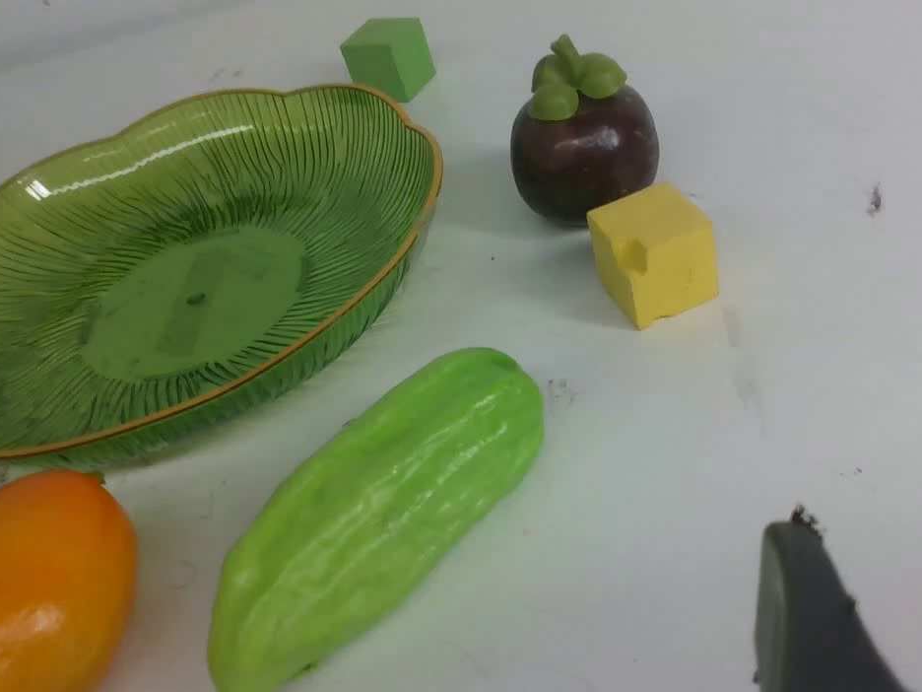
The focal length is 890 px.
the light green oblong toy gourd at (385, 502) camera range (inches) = 10
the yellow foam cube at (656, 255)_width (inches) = 2
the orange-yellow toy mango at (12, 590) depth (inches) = 9
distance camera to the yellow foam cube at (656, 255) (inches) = 12
